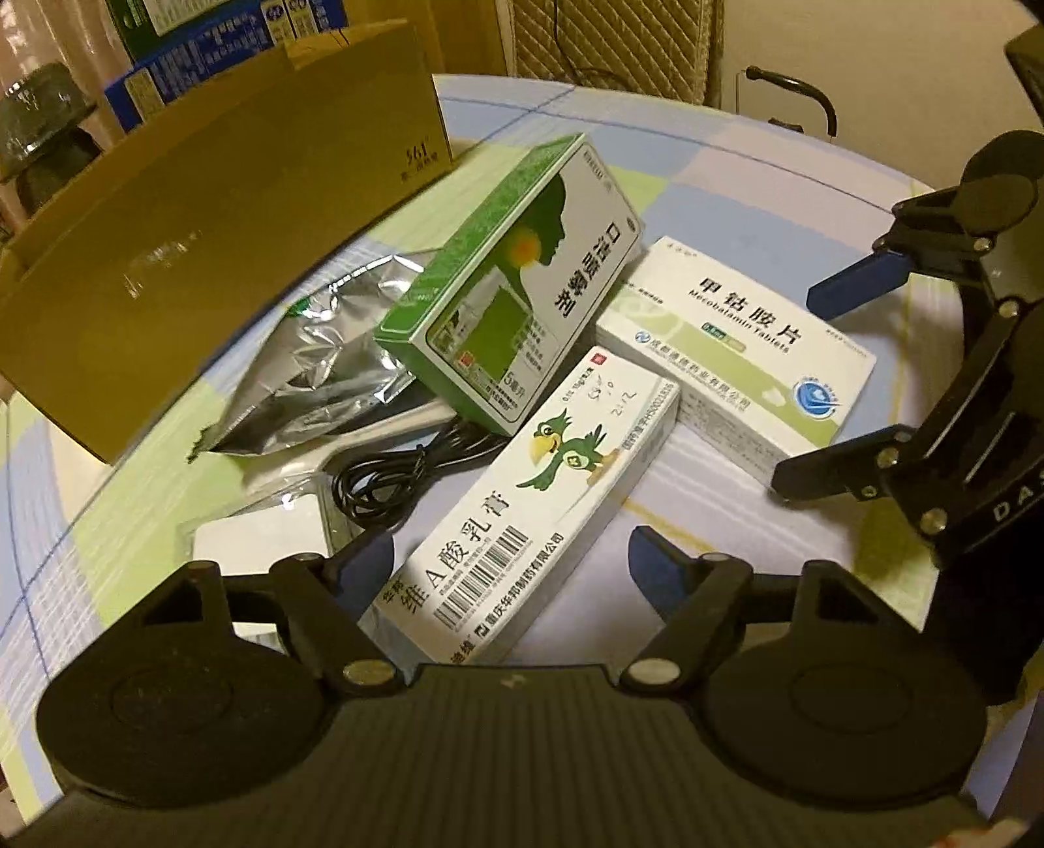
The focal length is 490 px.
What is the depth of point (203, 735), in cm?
4.0
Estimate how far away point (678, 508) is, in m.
0.174
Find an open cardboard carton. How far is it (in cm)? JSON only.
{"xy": [214, 215], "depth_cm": 22.4}
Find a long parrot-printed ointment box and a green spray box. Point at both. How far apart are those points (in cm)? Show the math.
Long parrot-printed ointment box: at (522, 514), depth ≈ 15.4 cm
Green spray box: at (515, 281), depth ≈ 16.6 cm
Offset in the image plane ≈ 7.9 cm
Depth offset = 16.6 − 15.4 = 1.2 cm
Straight-line distance = √(offset in the image plane² + depth offset²) = √(7.9² + 1.2²) = 8.0 cm
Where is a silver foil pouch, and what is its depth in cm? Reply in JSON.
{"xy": [320, 378], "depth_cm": 19.6}
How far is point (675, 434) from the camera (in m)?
0.191
